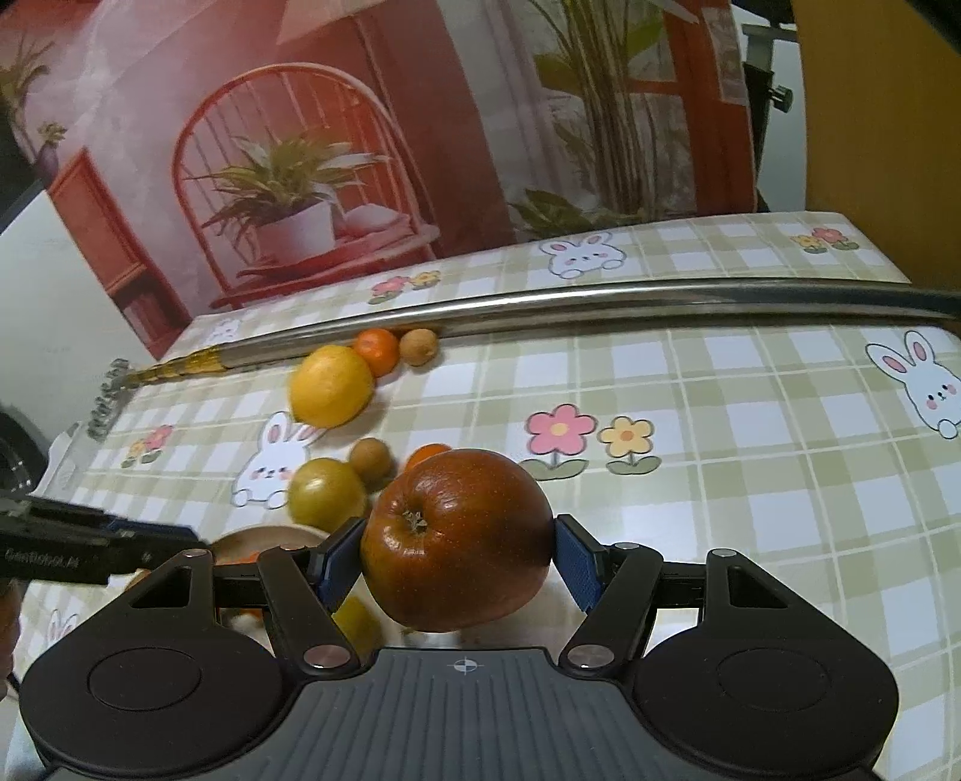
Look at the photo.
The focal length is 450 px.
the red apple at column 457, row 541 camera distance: 0.115 metres
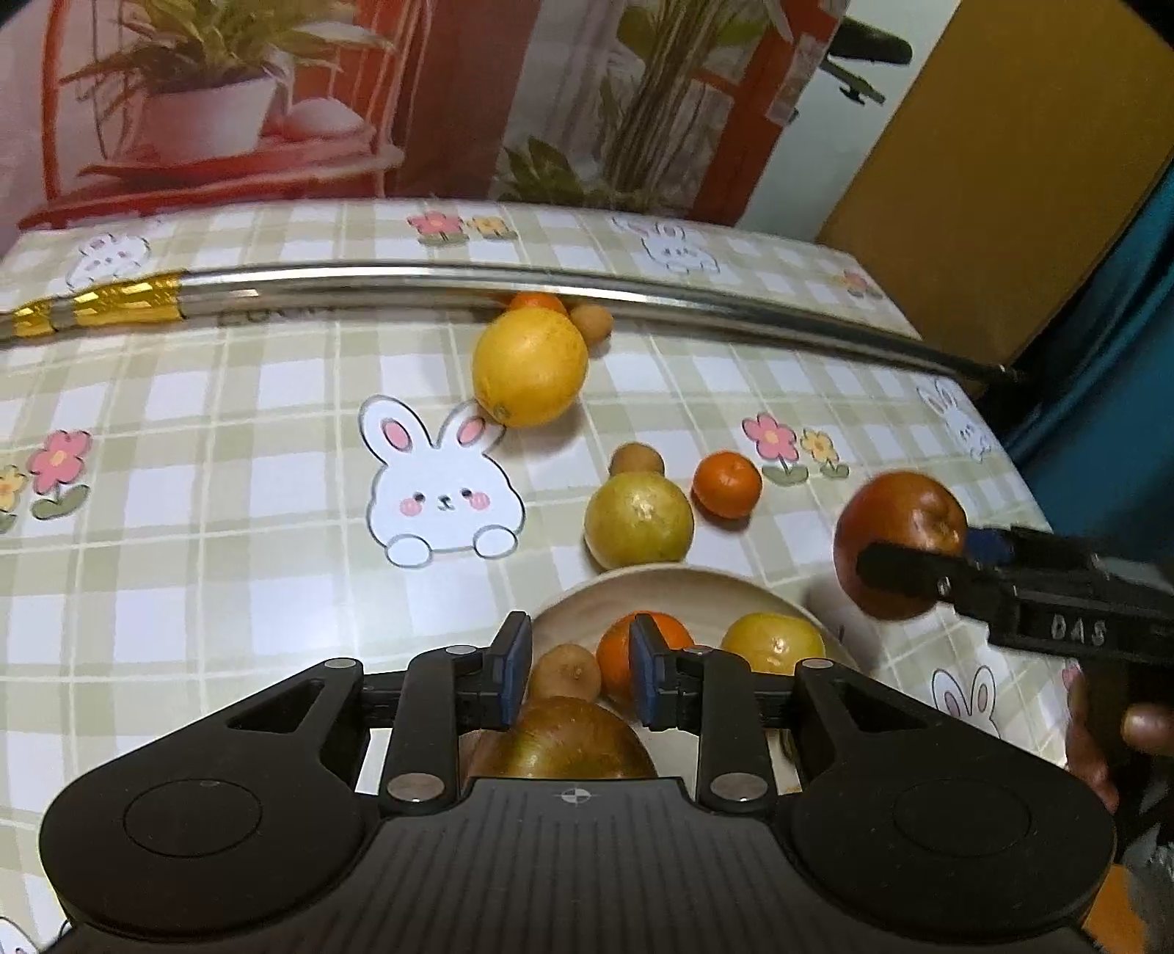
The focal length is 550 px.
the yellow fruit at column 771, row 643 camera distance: 0.195 metres
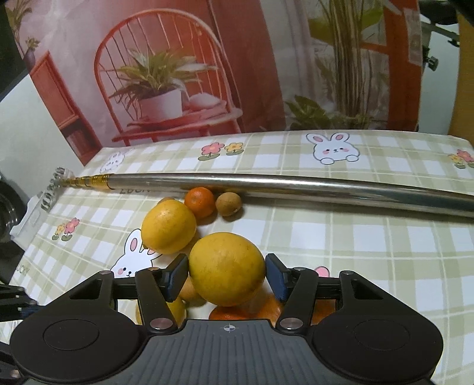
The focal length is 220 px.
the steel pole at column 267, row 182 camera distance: 0.247 metres
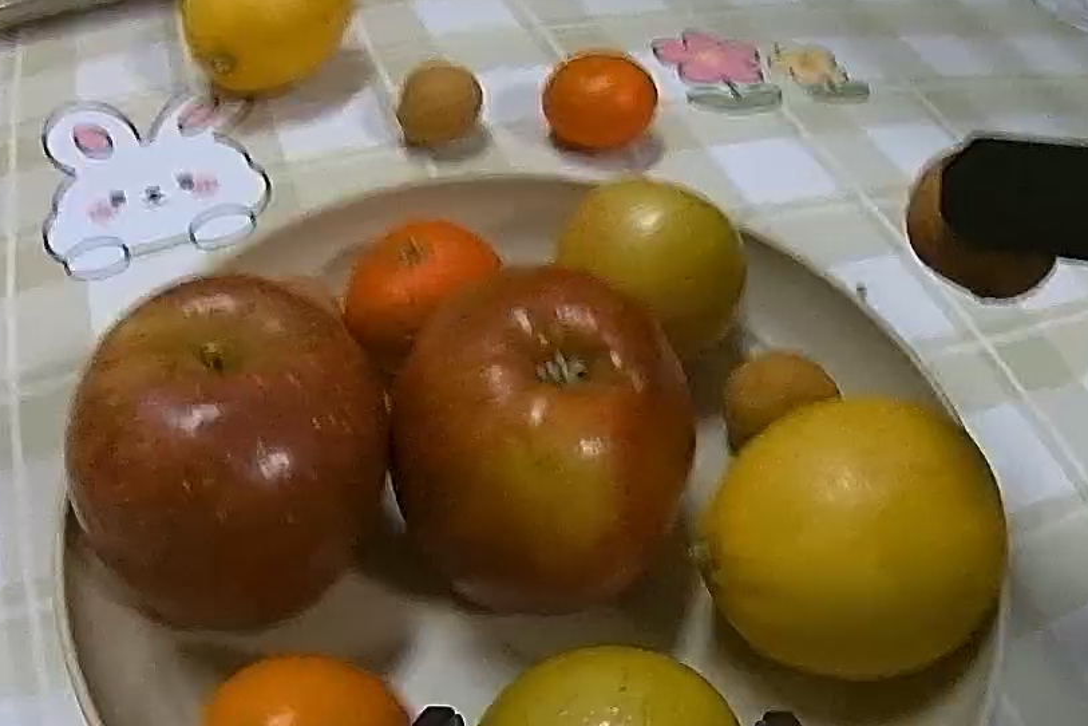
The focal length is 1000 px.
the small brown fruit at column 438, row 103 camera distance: 0.286 metres
